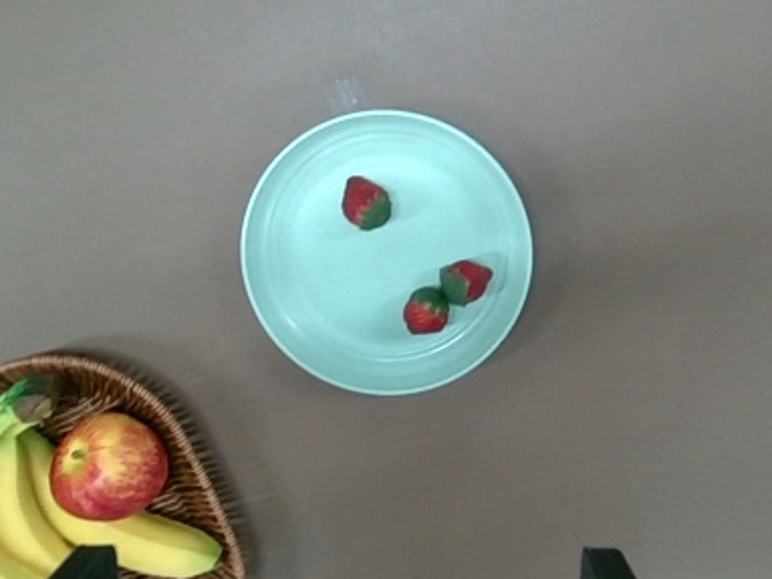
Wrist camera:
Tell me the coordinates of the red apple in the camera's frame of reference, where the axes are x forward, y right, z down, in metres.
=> (0.528, -0.198, 0.131)
